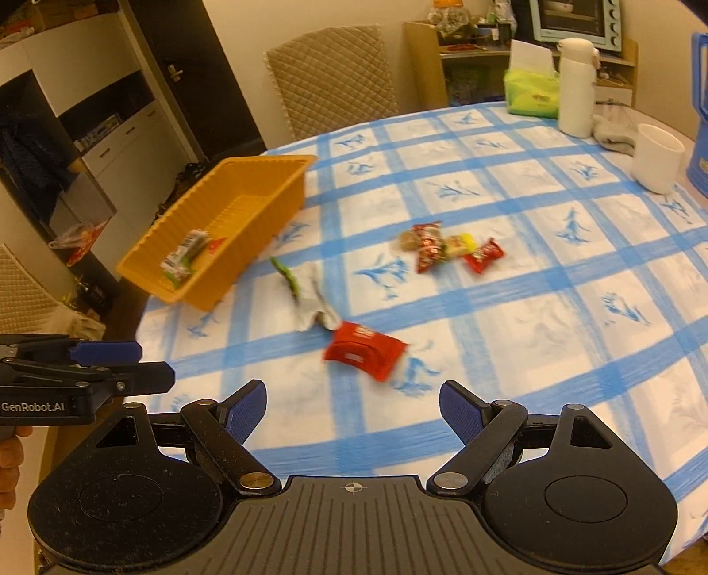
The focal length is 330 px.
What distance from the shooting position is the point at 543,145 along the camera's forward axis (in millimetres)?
435

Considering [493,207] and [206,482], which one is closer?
[206,482]

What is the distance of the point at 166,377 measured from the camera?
17.9 cm

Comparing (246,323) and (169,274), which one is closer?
(246,323)

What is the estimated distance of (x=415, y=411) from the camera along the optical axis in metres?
0.248

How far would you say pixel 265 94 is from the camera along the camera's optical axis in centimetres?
119.2

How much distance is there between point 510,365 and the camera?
0.814 feet

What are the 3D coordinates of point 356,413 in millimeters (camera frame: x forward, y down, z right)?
(260, 87, 3)

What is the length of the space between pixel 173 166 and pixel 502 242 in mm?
3053

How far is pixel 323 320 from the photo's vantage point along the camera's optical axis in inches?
11.93

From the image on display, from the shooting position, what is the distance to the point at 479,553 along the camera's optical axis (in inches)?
1.48

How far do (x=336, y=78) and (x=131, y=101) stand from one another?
2.300 metres

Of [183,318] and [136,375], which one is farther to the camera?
[183,318]

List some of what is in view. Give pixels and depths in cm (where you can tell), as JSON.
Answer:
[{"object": "long green wrapper", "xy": [305, 297], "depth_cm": 31.9}, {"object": "red packet", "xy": [365, 350], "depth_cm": 26.7}, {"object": "orange tray", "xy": [270, 195]}]

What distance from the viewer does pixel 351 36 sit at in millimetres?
892

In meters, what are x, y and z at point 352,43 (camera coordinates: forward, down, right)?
(0.908, -0.940, -0.004)

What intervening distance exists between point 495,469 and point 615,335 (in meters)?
0.264

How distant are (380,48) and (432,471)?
126.4 centimetres
